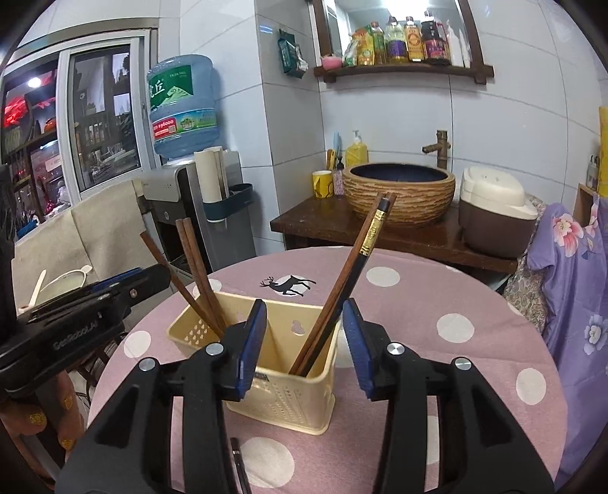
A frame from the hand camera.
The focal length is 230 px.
Input: Check which of the spot at pixel <491, 287> and the spot at pixel <218, 64> is farther from the camera.
Output: The spot at pixel <218, 64> lies farther out.
Input: Tell me the distance from the camera to the spot at pixel <262, 326>.
Output: Somewhere near 4.3 in.
Input: How far away does the spot at pixel <366, 349> sit from the point where this was shot?
Output: It's about 3.2 in away.
Input: Tell me the distance from the camera to the spot at pixel <154, 84>.
Output: Somewhere near 20.8 in.
Input: please estimate depth for the spot at pixel <360, 414>
Output: Around 8.7 in.
Input: Using depth, how far is the spot at pixel <366, 349> from the spot at pixel <262, 326>?
Output: I get 2.1 in.
Input: Determine the distance from the spot at pixel <259, 401> to the spot at pixel <360, 414>.
Output: I get 5.0 in.
